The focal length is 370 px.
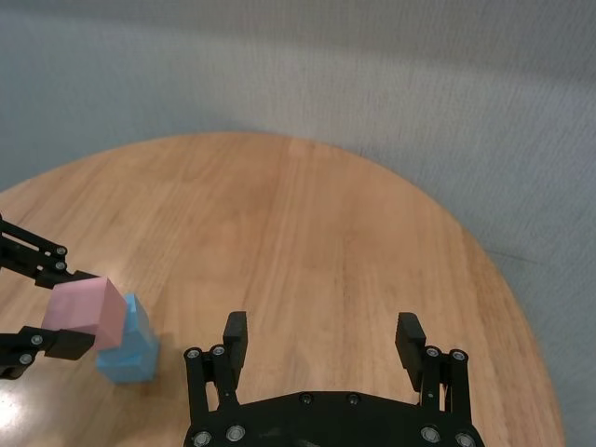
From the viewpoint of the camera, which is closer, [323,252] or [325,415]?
[325,415]

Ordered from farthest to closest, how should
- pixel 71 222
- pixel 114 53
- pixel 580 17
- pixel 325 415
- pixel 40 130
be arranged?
pixel 40 130
pixel 114 53
pixel 71 222
pixel 580 17
pixel 325 415

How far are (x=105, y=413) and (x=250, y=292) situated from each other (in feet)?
0.45

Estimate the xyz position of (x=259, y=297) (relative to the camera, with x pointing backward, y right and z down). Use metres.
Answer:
(-0.318, -0.033, 0.062)

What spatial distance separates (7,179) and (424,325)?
1.07 metres

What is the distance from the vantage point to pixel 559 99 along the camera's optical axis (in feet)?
1.11

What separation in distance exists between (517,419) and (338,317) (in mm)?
138

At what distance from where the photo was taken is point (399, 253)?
13.55 inches

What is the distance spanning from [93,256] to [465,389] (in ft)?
1.14

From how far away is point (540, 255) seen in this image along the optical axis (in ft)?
1.51

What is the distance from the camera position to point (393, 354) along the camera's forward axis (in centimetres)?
27.7

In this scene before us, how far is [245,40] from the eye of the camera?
1.390 feet

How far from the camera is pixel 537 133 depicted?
36.5 cm

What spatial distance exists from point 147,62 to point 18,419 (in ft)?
1.43

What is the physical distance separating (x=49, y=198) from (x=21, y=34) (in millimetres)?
320

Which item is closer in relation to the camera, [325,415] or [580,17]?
[325,415]

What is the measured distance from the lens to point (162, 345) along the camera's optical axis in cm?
29.1

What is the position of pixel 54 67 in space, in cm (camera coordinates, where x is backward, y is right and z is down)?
(-57.9, -38.8, -25.2)

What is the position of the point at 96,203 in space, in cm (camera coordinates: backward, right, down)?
(-41.3, -22.8, -2.5)

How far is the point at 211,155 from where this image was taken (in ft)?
1.54

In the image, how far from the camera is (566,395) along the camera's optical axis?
2.053ft

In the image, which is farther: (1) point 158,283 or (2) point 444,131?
(2) point 444,131

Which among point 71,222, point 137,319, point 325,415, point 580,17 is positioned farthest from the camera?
point 71,222
